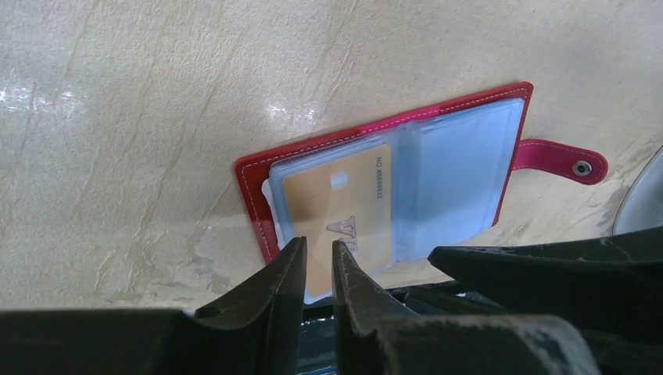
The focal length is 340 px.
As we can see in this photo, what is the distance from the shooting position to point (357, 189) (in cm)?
16.6

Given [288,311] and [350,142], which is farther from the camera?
[350,142]

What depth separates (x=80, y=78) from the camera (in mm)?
106

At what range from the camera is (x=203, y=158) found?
13.6cm

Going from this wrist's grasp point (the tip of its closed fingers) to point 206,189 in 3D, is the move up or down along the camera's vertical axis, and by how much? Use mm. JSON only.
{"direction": "up", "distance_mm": 25}

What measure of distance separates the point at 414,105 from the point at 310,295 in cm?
11.8

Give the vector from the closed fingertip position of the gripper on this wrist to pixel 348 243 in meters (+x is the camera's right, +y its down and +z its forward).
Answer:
(0.014, 0.005, 0.035)

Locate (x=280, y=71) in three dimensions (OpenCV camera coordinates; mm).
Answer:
(-22, -46, 129)

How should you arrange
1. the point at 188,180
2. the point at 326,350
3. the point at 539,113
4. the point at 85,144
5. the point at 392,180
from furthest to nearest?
the point at 326,350 → the point at 539,113 → the point at 392,180 → the point at 188,180 → the point at 85,144

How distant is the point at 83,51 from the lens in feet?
0.338

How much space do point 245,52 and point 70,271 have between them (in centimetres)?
11.7

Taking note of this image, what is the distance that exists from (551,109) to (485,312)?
0.472ft

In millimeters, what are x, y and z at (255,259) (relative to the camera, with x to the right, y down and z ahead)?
(-43, 36, 177)

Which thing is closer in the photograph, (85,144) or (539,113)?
(85,144)

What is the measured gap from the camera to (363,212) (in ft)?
0.576

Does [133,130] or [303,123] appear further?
[303,123]

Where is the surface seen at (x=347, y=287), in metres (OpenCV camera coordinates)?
(0.003, 0.026, 0.089)

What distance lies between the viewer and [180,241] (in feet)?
0.502

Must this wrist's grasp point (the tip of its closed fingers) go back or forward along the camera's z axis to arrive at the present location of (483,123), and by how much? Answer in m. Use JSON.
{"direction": "forward", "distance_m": 0.023}

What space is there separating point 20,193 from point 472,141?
0.633ft

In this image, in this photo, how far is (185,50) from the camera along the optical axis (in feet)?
0.372

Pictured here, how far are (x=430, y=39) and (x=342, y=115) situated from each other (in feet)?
0.166

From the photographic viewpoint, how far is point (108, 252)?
142mm

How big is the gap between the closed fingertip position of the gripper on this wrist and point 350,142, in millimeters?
49

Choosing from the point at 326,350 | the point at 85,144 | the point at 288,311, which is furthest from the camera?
the point at 326,350

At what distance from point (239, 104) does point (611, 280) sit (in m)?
0.152

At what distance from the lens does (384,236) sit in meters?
0.191
